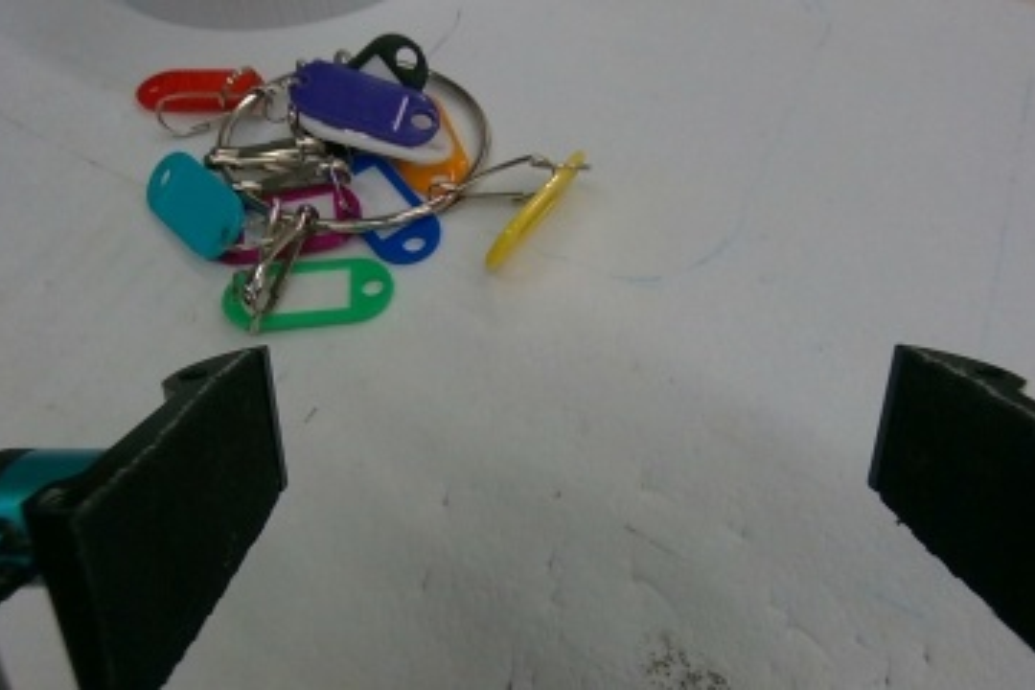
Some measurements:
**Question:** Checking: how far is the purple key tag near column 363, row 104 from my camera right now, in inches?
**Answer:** It's 7.6 inches away.

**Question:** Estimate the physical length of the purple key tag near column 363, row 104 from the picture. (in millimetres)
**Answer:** It measures roughly 44 millimetres.

